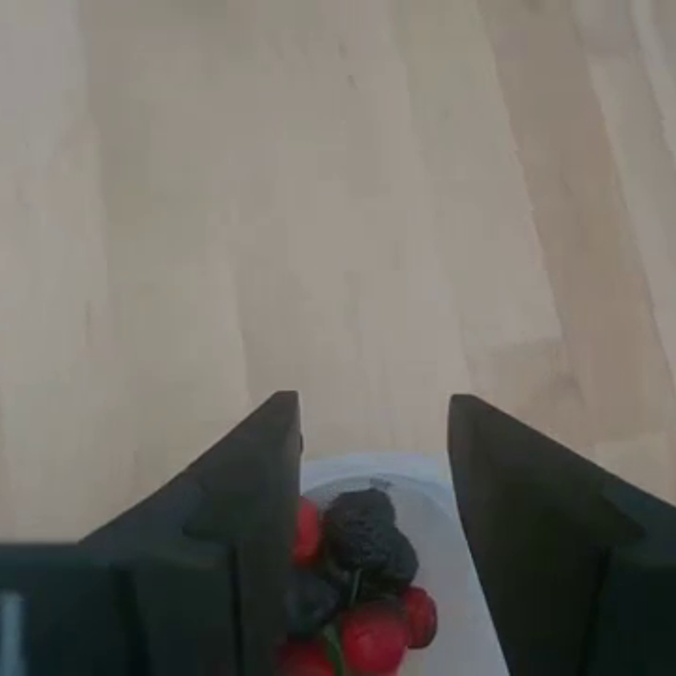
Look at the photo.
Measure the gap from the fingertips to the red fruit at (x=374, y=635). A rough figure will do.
113mm
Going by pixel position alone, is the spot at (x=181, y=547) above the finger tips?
no
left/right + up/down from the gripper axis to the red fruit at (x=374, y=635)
right 7mm, down 101mm
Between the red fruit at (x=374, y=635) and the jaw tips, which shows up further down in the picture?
the red fruit at (x=374, y=635)
